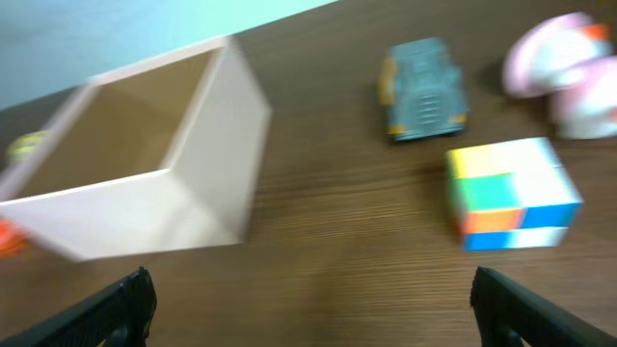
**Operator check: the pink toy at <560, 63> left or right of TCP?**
For the pink toy at <560, 63>, it's right.

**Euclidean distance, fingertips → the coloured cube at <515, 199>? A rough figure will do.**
Looks like 6 inches.

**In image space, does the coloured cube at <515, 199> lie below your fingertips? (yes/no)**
No.

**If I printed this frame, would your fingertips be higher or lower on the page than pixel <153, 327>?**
The fingertips are higher in the frame.

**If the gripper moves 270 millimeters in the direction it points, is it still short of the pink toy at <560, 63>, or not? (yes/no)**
no

